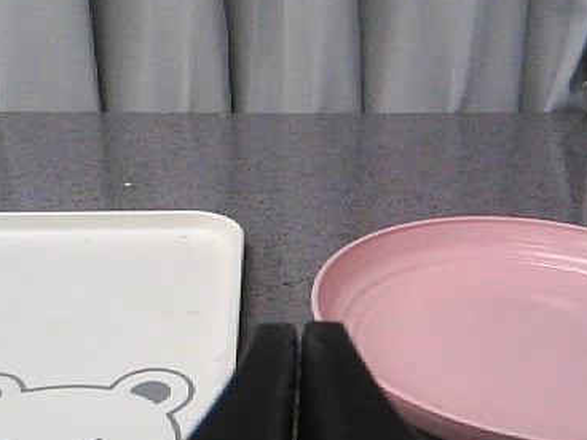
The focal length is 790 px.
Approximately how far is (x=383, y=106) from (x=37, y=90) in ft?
1.10

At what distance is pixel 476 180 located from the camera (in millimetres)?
587

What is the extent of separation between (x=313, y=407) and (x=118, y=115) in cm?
69.9

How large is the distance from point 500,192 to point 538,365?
23.4cm

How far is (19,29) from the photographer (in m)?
0.74

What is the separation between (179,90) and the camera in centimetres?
77.0

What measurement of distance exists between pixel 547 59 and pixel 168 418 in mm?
581

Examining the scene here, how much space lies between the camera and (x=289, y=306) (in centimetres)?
41.0

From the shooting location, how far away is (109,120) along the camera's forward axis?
74.3 centimetres

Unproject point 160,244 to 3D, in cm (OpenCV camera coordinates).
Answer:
(-7.8, 1.5, 46.7)

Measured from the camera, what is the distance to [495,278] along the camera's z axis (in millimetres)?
421

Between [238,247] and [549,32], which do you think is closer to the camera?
[238,247]

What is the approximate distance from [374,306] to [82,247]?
0.590 feet

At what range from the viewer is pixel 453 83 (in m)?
0.77

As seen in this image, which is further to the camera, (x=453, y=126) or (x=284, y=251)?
(x=453, y=126)

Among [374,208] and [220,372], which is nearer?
[220,372]

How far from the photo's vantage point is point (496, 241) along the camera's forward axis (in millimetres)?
441

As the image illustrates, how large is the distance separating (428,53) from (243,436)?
2.352ft

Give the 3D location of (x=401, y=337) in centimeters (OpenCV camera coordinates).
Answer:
(5.0, 5.5, 37.1)

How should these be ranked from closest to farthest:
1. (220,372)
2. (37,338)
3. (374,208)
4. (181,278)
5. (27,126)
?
1. (220,372)
2. (37,338)
3. (181,278)
4. (374,208)
5. (27,126)

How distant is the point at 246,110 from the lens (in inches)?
30.68

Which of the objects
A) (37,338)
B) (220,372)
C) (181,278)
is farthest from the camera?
(181,278)

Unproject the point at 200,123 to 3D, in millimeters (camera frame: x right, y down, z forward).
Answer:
(-86, -90, 732)
